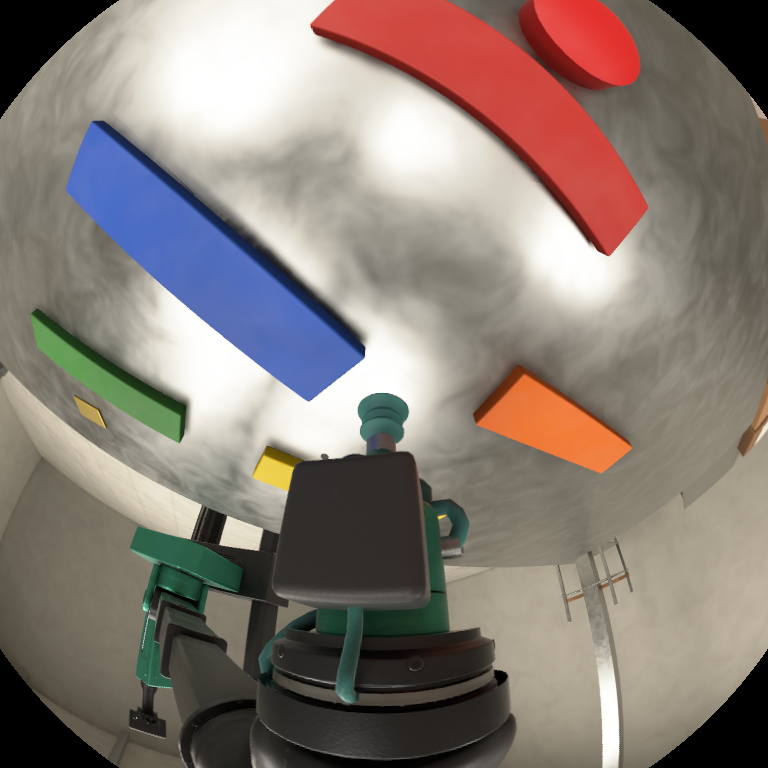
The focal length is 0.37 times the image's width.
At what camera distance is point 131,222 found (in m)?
0.11

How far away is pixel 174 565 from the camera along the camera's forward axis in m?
0.48

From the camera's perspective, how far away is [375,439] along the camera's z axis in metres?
0.12

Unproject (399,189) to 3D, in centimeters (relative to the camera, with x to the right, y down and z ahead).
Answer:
(0.8, -10.4, 12.5)

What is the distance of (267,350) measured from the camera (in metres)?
0.17

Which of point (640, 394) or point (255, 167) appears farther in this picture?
point (640, 394)

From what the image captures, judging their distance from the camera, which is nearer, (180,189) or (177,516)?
(180,189)

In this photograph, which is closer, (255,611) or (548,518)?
(548,518)

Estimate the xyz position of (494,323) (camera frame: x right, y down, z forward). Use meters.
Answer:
(0.075, -0.041, 0.177)

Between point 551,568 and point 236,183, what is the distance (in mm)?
4932

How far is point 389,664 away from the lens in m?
0.04

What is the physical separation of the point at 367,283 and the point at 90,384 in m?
0.32

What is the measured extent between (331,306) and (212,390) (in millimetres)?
136

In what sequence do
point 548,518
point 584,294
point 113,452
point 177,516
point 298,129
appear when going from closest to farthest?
1. point 298,129
2. point 584,294
3. point 113,452
4. point 548,518
5. point 177,516

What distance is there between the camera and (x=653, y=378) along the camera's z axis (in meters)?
0.21

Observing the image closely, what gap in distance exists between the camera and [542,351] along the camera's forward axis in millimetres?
191

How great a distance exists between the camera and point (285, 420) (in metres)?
0.24

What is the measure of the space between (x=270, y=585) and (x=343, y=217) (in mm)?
935

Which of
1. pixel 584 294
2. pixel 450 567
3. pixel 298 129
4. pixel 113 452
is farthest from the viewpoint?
pixel 450 567

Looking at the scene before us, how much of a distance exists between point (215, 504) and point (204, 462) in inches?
5.30

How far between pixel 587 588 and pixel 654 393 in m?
2.91

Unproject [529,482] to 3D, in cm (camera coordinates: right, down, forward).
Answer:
(18.9, 12.8, 31.7)

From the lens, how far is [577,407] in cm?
21.3
